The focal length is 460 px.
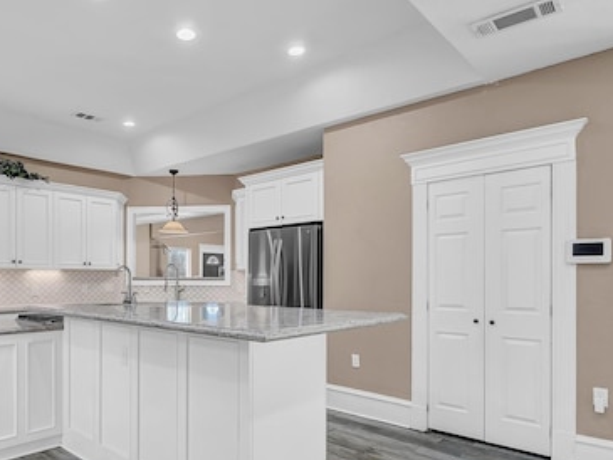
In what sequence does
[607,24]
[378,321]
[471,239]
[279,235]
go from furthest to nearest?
[279,235]
[471,239]
[607,24]
[378,321]

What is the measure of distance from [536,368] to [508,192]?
127cm

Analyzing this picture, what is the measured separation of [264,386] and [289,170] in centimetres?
312

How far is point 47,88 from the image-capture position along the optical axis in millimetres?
4442

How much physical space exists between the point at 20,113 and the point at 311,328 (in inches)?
192

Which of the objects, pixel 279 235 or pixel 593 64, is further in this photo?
pixel 279 235

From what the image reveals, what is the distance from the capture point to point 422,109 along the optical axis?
4174 mm

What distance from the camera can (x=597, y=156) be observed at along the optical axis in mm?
3494

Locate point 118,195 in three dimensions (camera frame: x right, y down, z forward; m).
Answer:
(-2.60, -0.47, 6.08)

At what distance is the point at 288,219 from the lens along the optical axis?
16.3 feet

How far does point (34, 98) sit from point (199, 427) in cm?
419

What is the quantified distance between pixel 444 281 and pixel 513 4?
1.93m

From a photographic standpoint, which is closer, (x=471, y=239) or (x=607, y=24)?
(x=607, y=24)

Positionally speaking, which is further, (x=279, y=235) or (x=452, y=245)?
(x=279, y=235)

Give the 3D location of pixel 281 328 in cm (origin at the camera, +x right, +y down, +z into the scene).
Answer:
(-11, 41, 191)

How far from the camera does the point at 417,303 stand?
4034mm

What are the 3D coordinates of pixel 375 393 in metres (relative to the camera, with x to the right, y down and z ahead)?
(0.57, 1.45, 4.14)

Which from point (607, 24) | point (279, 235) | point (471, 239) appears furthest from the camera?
point (279, 235)

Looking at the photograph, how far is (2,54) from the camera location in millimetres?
3711

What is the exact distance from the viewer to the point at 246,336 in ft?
5.79

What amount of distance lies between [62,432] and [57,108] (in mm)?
3644

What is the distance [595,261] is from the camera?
11.2 ft

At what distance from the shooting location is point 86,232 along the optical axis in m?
5.67
